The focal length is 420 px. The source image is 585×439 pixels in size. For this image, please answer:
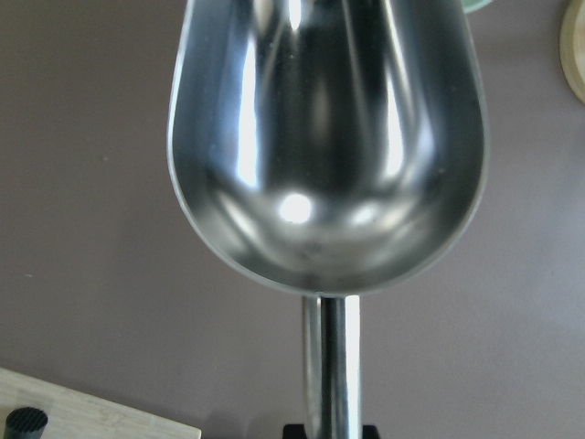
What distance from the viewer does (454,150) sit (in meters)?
0.143

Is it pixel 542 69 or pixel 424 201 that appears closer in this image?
pixel 424 201

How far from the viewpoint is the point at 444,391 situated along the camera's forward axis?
0.451m

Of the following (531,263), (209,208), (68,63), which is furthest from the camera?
(531,263)

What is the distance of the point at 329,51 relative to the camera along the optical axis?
0.446ft

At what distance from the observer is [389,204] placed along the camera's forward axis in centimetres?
13.5

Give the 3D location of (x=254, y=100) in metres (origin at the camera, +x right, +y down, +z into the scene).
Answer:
(-0.013, -0.038, 0.137)

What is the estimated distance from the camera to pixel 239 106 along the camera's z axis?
0.137m

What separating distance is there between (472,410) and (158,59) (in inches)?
18.66

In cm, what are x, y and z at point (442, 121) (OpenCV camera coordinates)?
(5.0, -3.3, 14.2)

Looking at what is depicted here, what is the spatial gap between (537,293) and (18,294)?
0.512 m

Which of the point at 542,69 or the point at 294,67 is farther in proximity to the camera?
the point at 542,69

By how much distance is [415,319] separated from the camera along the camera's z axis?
0.434 m

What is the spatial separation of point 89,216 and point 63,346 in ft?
0.416

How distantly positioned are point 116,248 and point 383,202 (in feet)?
1.042

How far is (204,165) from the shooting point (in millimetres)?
134

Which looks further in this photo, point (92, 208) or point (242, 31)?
point (92, 208)

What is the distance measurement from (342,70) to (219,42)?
0.041m

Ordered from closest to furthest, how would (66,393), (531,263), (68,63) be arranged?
(68,63), (66,393), (531,263)

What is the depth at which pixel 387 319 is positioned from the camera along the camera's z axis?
1.410 ft

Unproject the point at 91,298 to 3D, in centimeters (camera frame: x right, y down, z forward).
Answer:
(-18.7, 7.5, 39.2)

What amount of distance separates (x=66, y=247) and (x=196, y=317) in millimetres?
134

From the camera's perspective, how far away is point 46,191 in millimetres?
372
